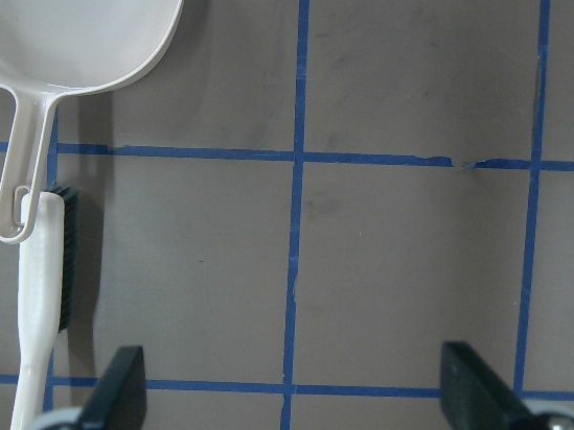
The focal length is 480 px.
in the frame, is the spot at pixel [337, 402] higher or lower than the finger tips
Lower.
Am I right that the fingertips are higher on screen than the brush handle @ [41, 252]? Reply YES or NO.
NO.
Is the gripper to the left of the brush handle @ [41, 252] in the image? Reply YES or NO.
NO.
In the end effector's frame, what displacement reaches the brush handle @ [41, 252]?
20.4 cm left / 3.2 cm down / 27.2 cm forward.
